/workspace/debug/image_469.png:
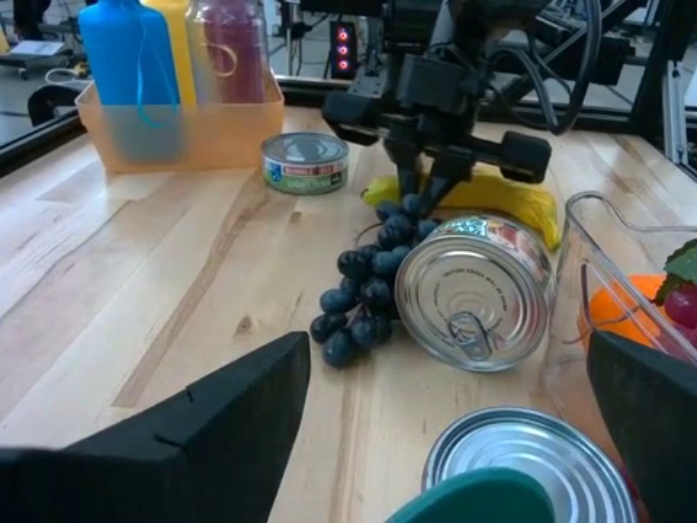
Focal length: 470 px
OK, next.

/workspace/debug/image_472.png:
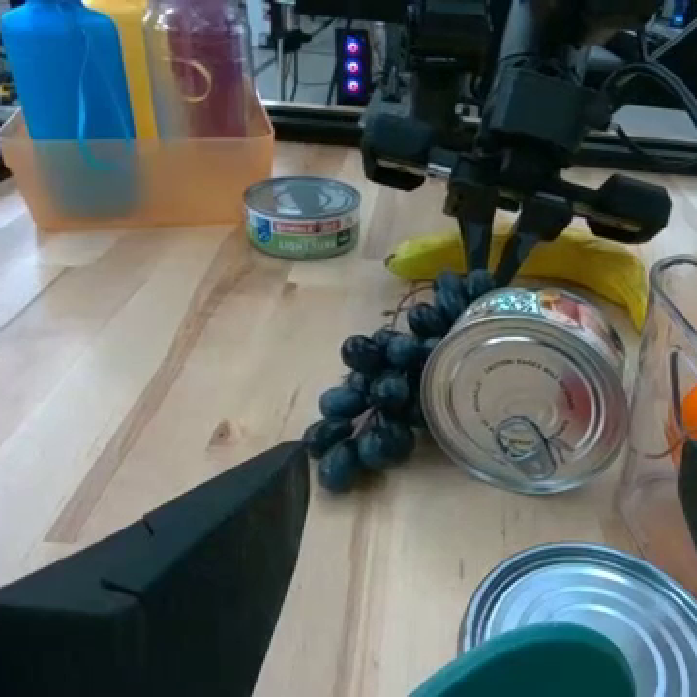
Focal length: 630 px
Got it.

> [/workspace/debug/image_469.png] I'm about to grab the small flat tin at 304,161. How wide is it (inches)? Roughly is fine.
About 3 in across.
